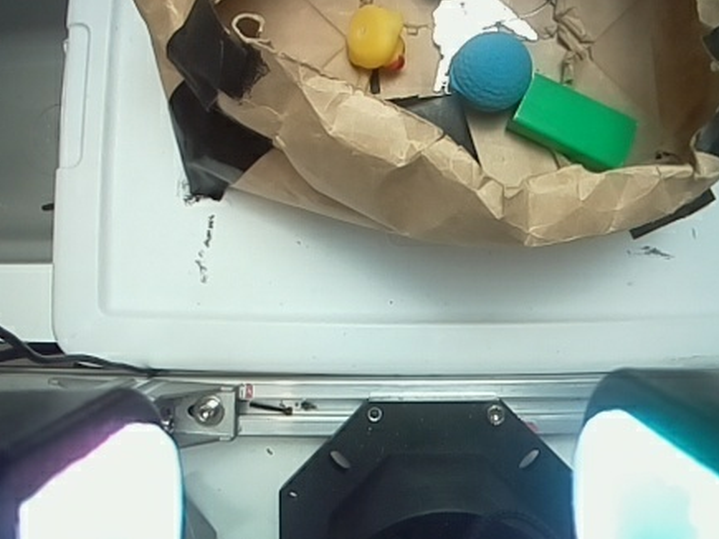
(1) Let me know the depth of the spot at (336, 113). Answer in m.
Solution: Approximately 0.192 m.
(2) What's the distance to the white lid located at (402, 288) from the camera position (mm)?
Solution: Approximately 285 mm.
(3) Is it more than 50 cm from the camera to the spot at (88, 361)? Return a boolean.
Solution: False
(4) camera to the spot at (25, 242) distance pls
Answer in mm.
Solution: Approximately 302 mm.
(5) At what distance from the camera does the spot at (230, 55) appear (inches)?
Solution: Approximately 7.8 in.
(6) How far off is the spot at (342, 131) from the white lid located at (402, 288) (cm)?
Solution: Approximately 11.4 cm.
